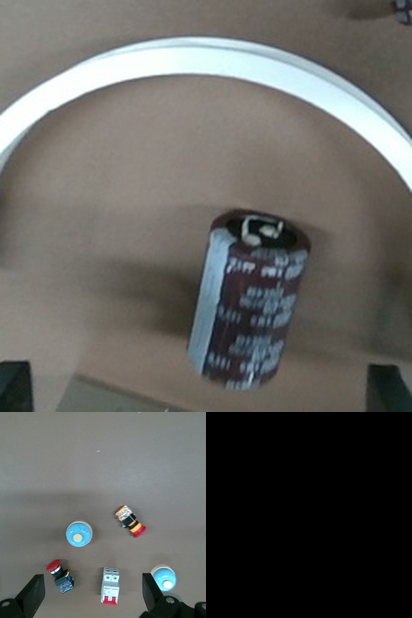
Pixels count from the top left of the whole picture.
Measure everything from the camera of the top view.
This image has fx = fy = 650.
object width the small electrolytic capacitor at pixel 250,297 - 3 cm
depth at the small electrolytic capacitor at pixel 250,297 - 18 cm
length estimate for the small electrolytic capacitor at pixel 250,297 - 5 cm
